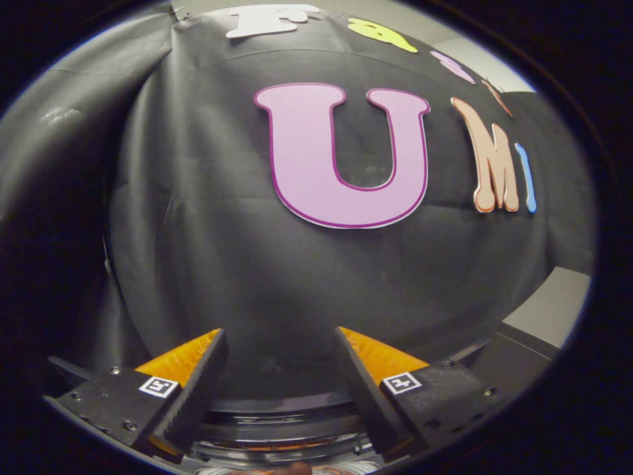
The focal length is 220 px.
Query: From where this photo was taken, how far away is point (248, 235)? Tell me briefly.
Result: About 336 millimeters.
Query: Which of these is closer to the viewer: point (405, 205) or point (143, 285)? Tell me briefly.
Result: Point (143, 285) is nearer.
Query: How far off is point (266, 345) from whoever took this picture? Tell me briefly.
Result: Roughly 371 millimeters.
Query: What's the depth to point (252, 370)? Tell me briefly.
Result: Maybe 360 millimeters.
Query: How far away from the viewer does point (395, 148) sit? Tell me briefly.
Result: Roughly 353 millimeters.
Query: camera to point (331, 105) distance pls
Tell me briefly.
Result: It's about 320 millimeters away.
